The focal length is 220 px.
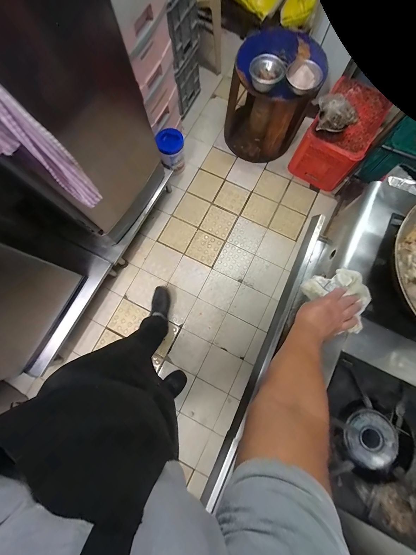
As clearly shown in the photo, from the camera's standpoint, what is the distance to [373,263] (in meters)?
0.57

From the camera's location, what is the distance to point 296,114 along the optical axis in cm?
124.9

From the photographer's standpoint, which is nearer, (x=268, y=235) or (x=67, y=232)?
(x=67, y=232)

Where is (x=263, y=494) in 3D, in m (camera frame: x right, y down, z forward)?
(0.045, 0.176, 0.179)

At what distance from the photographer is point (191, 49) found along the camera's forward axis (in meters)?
1.36

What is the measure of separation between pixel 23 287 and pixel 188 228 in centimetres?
90.5

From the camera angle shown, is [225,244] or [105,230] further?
[225,244]

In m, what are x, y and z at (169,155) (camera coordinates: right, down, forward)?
(-0.231, -0.737, 1.338)

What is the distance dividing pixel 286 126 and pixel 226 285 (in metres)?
1.01

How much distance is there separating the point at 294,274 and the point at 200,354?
0.75 meters

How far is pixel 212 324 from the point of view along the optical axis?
4.305ft

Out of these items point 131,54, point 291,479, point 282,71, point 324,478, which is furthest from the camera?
point 282,71

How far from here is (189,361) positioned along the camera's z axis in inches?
50.09

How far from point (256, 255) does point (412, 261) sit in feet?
2.96

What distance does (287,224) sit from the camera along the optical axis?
144.2 cm

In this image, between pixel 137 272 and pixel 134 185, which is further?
pixel 137 272

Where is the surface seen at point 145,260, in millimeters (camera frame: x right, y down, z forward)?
(-389, -105, 1382)

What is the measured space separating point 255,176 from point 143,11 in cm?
93.4

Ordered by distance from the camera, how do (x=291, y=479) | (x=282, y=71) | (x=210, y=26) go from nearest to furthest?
(x=291, y=479)
(x=282, y=71)
(x=210, y=26)

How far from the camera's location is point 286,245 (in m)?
1.42

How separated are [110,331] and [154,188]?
855mm

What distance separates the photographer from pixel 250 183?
1.50 meters

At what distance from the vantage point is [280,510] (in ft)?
0.55
